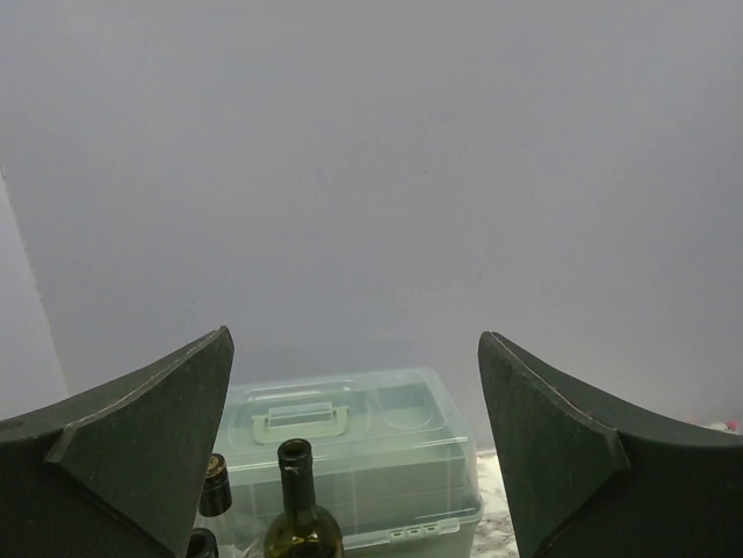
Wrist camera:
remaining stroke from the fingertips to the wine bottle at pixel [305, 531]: 0.008 meters
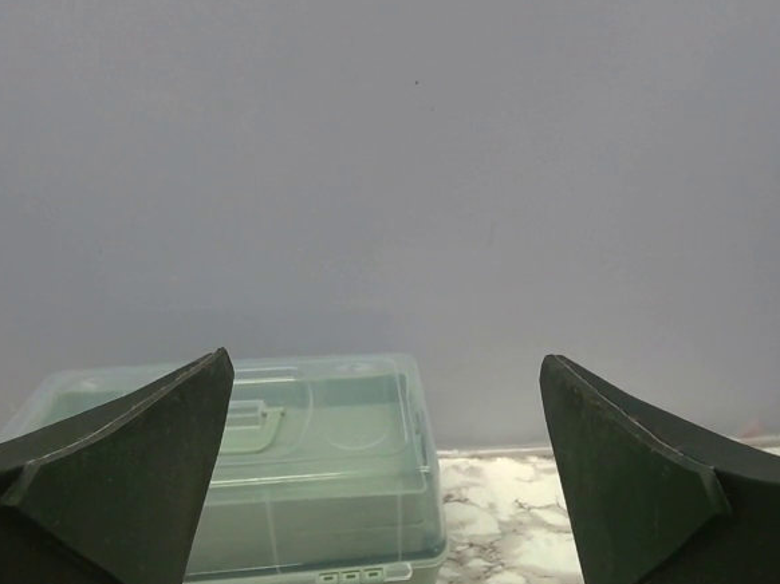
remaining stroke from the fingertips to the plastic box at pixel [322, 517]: 0.063 meters
